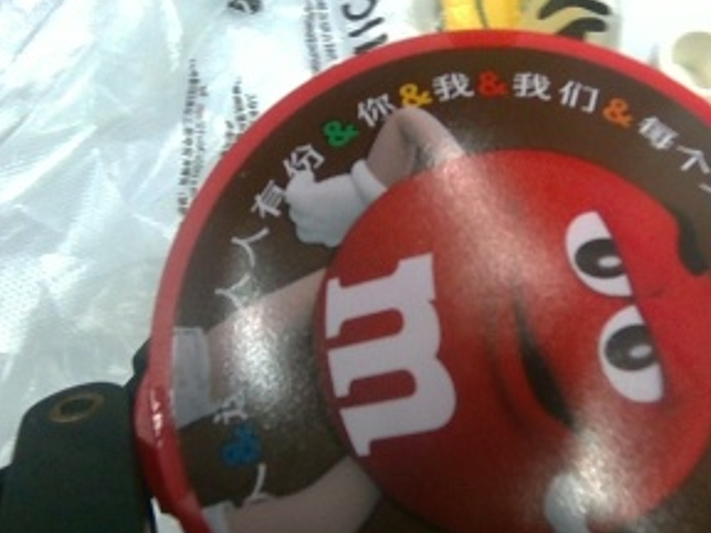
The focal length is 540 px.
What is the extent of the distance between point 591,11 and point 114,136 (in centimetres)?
15.0

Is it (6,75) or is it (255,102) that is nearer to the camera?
(6,75)

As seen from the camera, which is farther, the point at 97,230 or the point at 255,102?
the point at 255,102

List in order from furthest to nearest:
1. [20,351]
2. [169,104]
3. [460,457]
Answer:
1. [169,104]
2. [20,351]
3. [460,457]

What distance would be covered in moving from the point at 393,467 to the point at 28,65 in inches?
6.47

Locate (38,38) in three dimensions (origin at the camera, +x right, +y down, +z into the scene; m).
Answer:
(-0.090, -0.065, 0.160)

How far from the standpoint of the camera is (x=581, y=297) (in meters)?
0.044

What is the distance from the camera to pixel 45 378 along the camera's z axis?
0.149 m

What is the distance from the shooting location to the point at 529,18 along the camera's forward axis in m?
0.179

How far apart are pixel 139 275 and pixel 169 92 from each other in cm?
7.4

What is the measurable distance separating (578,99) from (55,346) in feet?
0.474

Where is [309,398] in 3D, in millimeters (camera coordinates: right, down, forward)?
(-4, 11, 45)

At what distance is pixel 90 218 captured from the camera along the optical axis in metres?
0.152

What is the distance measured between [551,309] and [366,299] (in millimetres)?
16

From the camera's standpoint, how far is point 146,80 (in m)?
0.179

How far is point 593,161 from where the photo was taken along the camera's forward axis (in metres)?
0.047

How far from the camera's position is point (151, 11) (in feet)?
0.572

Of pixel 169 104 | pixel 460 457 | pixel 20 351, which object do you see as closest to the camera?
pixel 460 457

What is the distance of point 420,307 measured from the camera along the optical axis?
45mm

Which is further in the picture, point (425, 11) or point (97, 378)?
point (425, 11)

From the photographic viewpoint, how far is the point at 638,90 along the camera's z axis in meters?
0.048

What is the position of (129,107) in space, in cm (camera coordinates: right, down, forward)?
(-7.1, -5.0, 17.5)

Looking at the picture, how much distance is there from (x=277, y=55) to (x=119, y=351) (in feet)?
0.390
